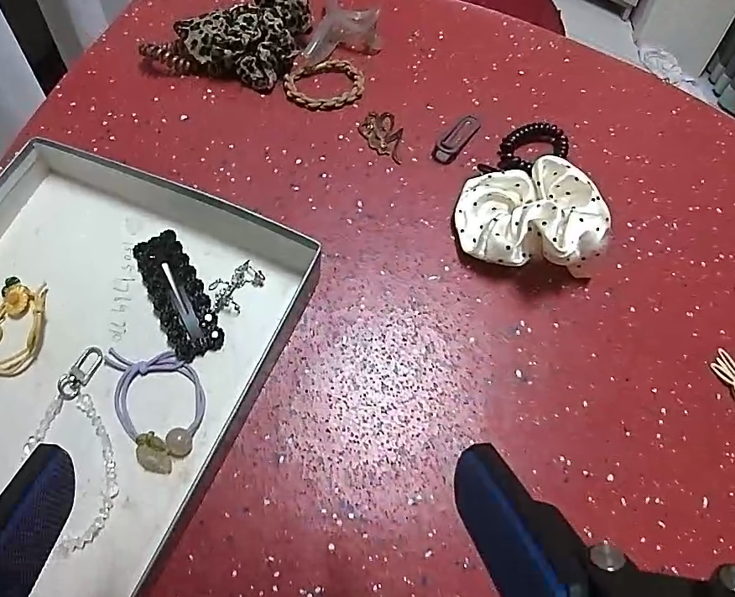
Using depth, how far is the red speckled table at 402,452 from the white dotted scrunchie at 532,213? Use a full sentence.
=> In the real scene, the red speckled table at 402,452 and the white dotted scrunchie at 532,213 are separated by 14.9 centimeters, point to point.
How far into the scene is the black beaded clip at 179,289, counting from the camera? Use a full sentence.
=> From where the picture was taken, the black beaded clip at 179,289 is about 26.6 centimeters away.
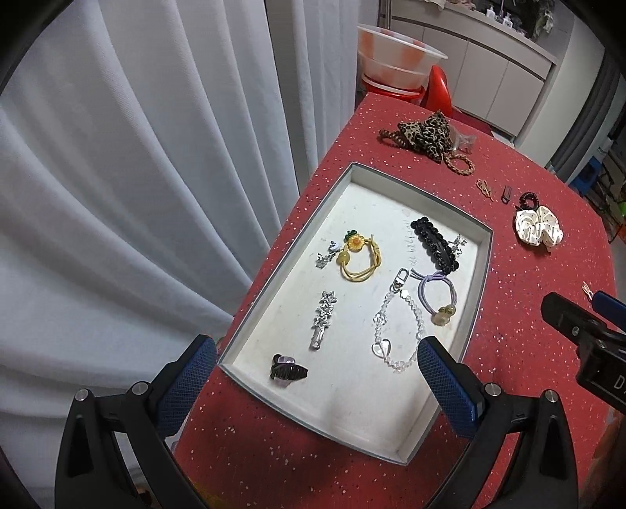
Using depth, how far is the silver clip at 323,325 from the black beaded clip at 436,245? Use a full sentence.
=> In the real scene, the silver clip at 323,325 and the black beaded clip at 436,245 are separated by 16.6 centimeters, point to point.
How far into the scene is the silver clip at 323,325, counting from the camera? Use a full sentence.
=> From where the picture was taken, the silver clip at 323,325 is about 24.6 centimeters away.
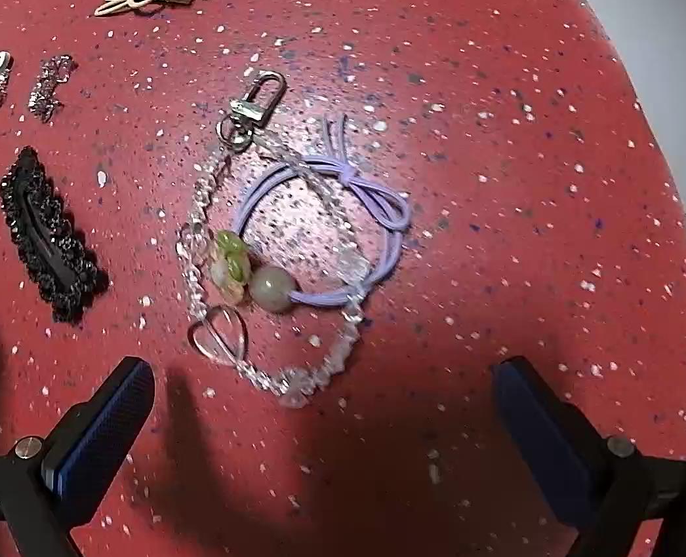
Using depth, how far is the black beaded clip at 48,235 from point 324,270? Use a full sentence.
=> In the real scene, the black beaded clip at 48,235 and point 324,270 are separated by 10.5 centimeters, point to point.
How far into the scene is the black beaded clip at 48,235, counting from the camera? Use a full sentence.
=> From where the picture was taken, the black beaded clip at 48,235 is about 12.2 centimeters away.
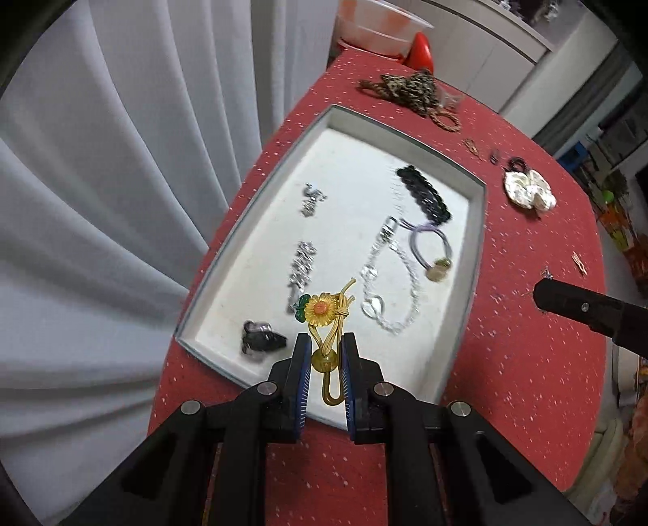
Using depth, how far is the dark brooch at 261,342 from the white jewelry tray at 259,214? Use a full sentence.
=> In the real scene, the dark brooch at 261,342 and the white jewelry tray at 259,214 are separated by 11.3 centimeters, point to point.
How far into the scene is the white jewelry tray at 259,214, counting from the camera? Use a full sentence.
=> From where the picture was taken, the white jewelry tray at 259,214 is about 21.7 centimeters away.
